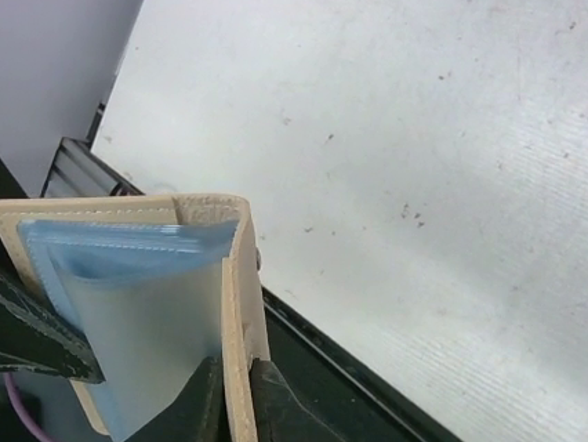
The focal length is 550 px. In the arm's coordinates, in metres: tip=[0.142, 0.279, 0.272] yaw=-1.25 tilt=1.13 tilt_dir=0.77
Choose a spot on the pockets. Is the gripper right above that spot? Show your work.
Pockets: pixel (134, 268)
Spot straight below the gripper: (522, 357)
Gap right in the image ≈ -0.016 m
Gap up in the image ≈ 0.027 m
Image right, in the arm's axes = (cos(yaw), sin(yaw)) = (cos(-1.25), sin(-1.25)) = (0.315, -0.949)
Image up, in the arm's axes = (-sin(yaw), cos(yaw)) = (0.949, 0.315)
Move = gap right × image right + gap up × image up = -0.016 × (0.315, -0.949) + 0.027 × (0.949, 0.315) = (0.021, 0.024) m
Goal = tip + move = (0.142, 0.279) + (0.021, 0.024) = (0.163, 0.303) m
Length of the move = √(0.021² + 0.024²) = 0.032 m
Lined up (within 0.02 m)? 0.032 ≥ 0.02, so no
